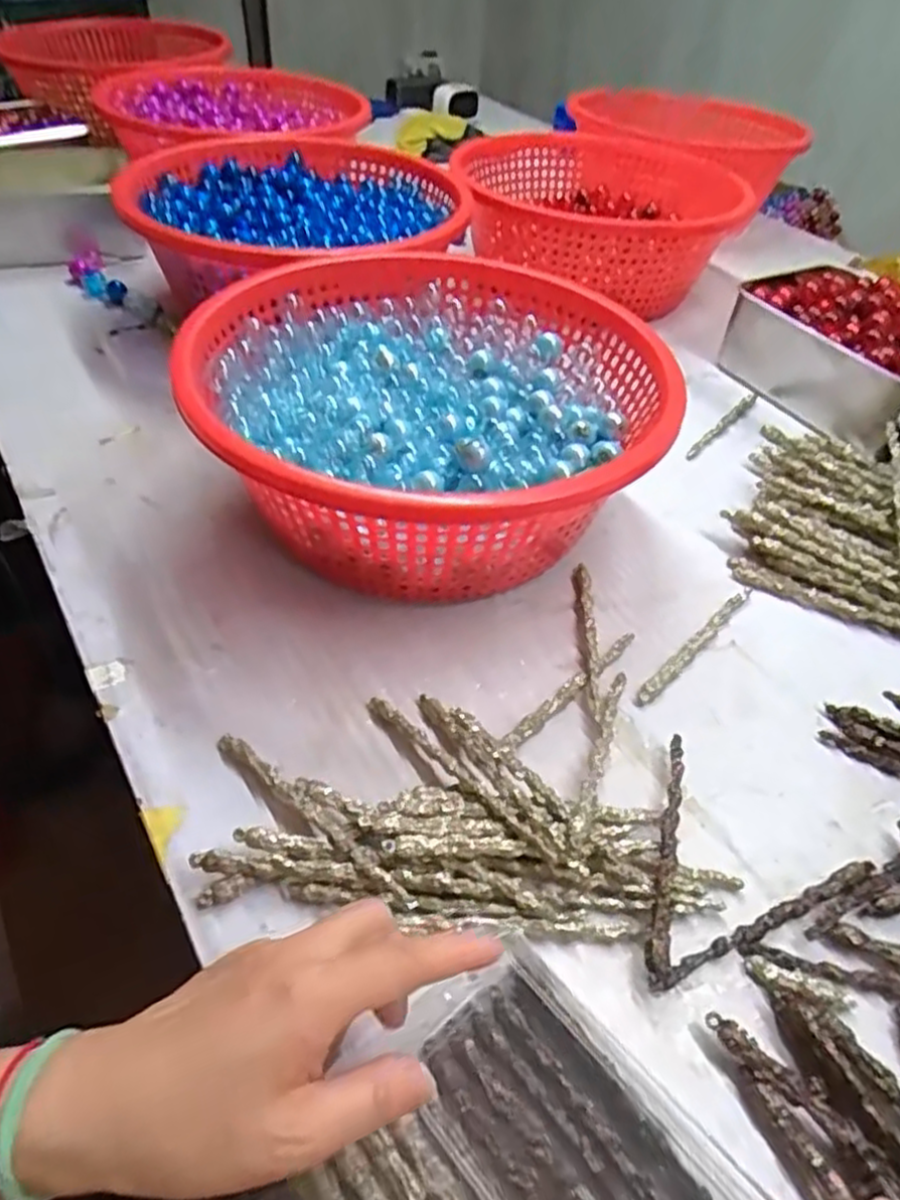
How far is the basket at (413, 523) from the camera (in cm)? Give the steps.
Edges: (173, 401), (687, 401)
Real span ≈ 41.2 cm
Span in pixels = 687 - 173 = 514 px
Focal length ≈ 730 px
Depth = focal length · real span / span in pixels = 730 · 41.2 / 514 = 58.5 cm
